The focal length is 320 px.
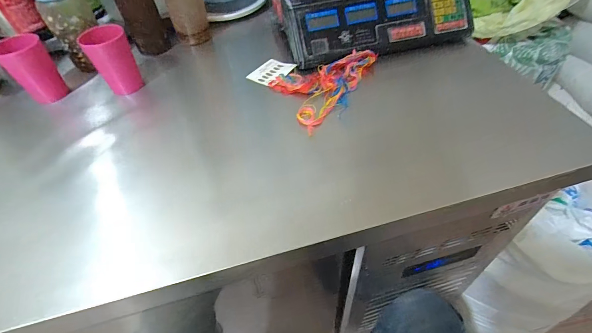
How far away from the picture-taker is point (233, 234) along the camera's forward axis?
3.403 feet

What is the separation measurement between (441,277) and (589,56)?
1.039m

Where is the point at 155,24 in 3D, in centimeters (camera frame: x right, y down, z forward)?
(-27.9, -28.2, 62.7)

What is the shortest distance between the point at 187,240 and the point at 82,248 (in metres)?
0.277

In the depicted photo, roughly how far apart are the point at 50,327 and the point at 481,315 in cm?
119.8

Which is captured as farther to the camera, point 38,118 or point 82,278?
point 82,278

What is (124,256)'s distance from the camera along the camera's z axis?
914mm

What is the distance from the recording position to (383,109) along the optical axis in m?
0.811

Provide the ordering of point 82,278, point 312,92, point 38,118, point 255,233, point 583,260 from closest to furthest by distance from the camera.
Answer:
point 312,92 → point 38,118 → point 583,260 → point 82,278 → point 255,233

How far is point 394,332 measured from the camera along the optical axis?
0.602 m

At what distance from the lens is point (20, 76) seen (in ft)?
1.716

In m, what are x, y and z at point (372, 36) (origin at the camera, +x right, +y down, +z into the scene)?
(0.136, -0.233, 0.567)

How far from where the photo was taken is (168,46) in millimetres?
662

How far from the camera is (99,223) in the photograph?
842mm

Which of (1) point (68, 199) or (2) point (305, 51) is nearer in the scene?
(2) point (305, 51)

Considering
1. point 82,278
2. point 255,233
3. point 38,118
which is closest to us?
point 38,118

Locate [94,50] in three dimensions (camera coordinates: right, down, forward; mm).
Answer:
(-315, -182, 496)

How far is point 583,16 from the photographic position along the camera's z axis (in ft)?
3.514

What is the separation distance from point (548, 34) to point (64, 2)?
1.261 metres

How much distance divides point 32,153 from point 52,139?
4.8 centimetres

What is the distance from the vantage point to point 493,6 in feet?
2.942

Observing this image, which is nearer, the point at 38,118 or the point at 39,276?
the point at 38,118

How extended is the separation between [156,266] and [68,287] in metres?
0.222
